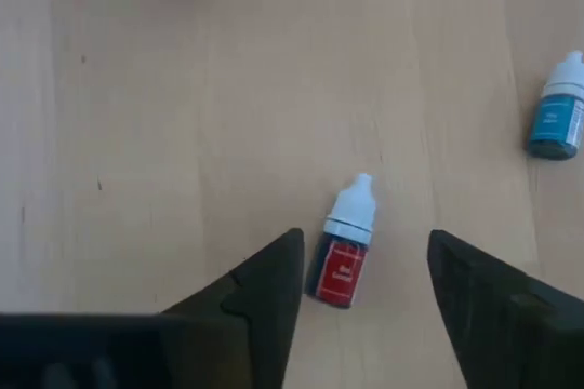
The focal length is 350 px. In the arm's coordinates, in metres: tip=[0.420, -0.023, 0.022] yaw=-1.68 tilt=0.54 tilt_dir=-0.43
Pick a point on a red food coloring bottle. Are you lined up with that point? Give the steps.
Red food coloring bottle: at (345, 256)
Going straight down, the gripper lands at: (352, 253)
Offset right in the image ≈ -0.003 m
Offset up in the image ≈ -0.001 m
Image right, in the arm's axes = (cos(yaw), sin(yaw)) = (cos(-1.68), sin(-1.68)) = (-0.109, -0.994)
Image up, in the arm's axes = (-sin(yaw), cos(yaw)) = (0.994, -0.109)
Move = offset right · image right + offset up · image up = -0.003 · (-0.109, -0.994) + (-0.001) · (0.994, -0.109) = (-0.001, 0.003) m
Target = tip + move = (0.420, -0.023) + (-0.001, 0.003) = (0.419, -0.020) m
Length of the move = √((-0.001)² + 0.003²) = 0.003 m
Lined up (within 0.02 m)? 0.003 < 0.02, so yes
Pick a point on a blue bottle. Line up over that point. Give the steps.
Blue bottle: at (557, 106)
Going straight down, the gripper lands at: (352, 253)
Offset right in the image ≈ 0.089 m
Offset up in the image ≈ 0.061 m
Image right, in the arm's axes = (cos(yaw), sin(yaw)) = (cos(-1.68), sin(-1.68)) = (-0.109, -0.994)
Image up, in the arm's axes = (-sin(yaw), cos(yaw)) = (0.994, -0.109)
Move = offset right · image right + offset up · image up = 0.089 · (-0.109, -0.994) + 0.061 · (0.994, -0.109) = (0.051, -0.095) m
Target = tip + move = (0.420, -0.023) + (0.051, -0.095) = (0.471, -0.118) m
Length of the move = √(0.051² + (-0.095)²) = 0.108 m
Lined up to begin with (within 0.02 m)? 0.108 ≥ 0.02, so no
